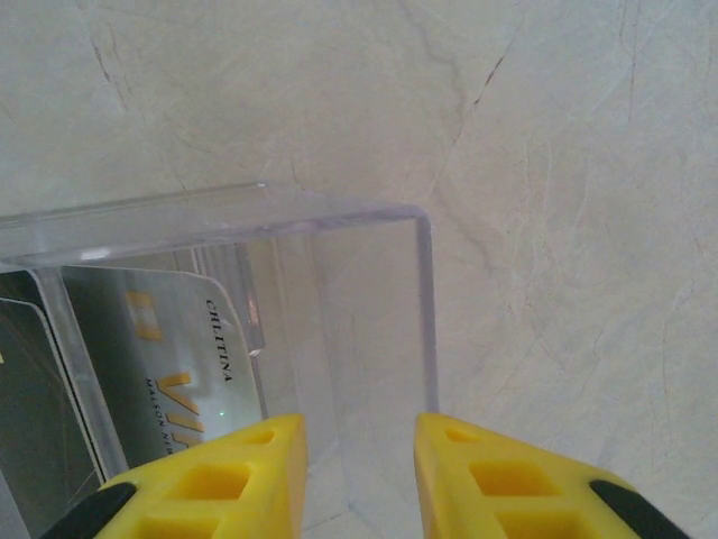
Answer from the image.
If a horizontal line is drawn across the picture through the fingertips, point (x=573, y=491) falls below it.
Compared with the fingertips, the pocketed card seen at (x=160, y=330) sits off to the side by 5 centimetres left.
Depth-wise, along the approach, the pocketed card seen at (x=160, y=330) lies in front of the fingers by 3 centimetres.
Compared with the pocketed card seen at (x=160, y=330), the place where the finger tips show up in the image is lower.
